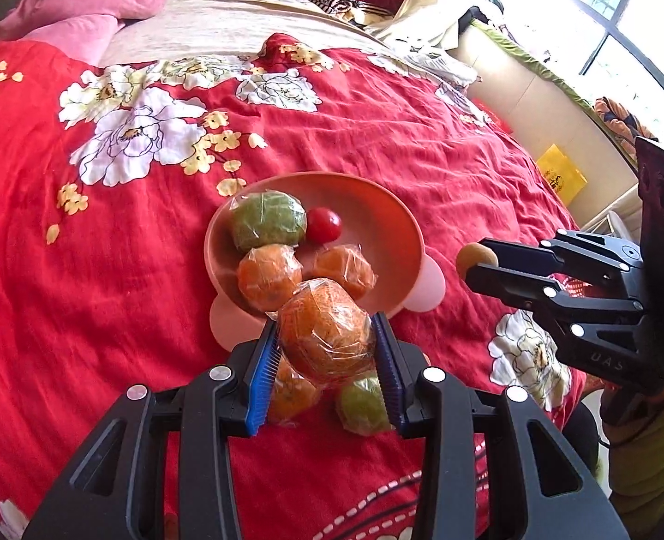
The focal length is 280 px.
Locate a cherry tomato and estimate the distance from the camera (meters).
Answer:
[323, 225], 0.204 meters

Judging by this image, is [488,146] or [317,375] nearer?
[317,375]

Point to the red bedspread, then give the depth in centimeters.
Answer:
[95,281], 14.1 centimeters

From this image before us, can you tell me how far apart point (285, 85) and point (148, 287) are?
294 millimetres

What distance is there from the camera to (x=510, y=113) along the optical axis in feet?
4.117

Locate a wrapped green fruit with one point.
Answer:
(268, 224)

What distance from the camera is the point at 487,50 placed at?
115.7 centimetres

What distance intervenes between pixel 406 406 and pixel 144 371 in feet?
0.480

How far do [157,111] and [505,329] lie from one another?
1.321ft

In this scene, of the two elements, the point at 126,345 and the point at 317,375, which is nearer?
the point at 317,375

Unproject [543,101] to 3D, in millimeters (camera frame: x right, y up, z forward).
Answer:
(1206, 919, 1049)

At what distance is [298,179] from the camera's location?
0.220 metres

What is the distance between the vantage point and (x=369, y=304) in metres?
0.190

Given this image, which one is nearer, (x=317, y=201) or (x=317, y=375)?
(x=317, y=375)

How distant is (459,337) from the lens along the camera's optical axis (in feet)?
0.662

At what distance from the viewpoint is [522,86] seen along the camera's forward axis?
3.634 ft

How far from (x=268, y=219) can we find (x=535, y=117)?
5.735 feet

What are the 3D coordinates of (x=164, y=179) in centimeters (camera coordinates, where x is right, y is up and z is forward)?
(-13.6, 7.2, 19.5)

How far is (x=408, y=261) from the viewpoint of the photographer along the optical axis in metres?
0.205

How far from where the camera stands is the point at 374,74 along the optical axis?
0.423 meters

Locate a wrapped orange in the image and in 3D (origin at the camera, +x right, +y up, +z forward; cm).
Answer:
[323,332], at (-0.3, -2.1, 9.5)

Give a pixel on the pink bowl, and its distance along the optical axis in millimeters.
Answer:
(380, 231), 226 millimeters
